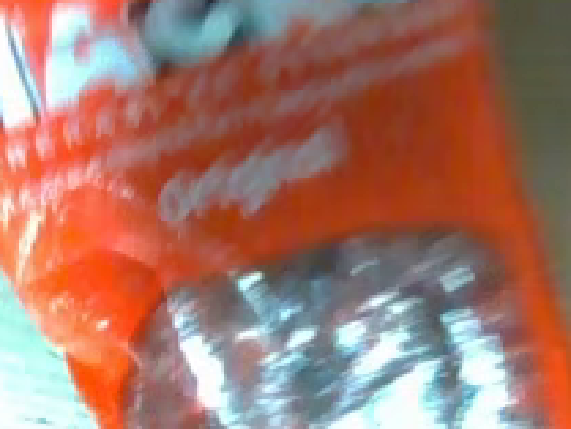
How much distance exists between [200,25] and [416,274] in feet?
0.187

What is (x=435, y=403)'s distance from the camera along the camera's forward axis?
0.165 metres

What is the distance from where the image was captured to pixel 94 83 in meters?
0.144

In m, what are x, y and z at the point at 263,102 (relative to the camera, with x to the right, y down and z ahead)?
(-0.003, -0.018, 0.149)

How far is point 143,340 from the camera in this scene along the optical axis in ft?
0.491

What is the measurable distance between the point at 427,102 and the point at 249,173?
0.115 ft

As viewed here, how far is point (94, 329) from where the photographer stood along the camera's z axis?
14.9 centimetres

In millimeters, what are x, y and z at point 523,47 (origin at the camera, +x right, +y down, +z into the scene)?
(49, -34, 187)

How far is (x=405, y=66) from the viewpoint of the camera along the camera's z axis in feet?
0.515

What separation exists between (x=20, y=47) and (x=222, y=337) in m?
0.056

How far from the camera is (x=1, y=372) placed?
0.175 m

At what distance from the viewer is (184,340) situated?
0.494 feet

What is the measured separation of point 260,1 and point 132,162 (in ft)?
0.110

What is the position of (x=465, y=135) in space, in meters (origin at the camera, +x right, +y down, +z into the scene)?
(0.033, -0.014, 0.164)

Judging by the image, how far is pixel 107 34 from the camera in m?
0.144

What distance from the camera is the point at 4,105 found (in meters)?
0.143
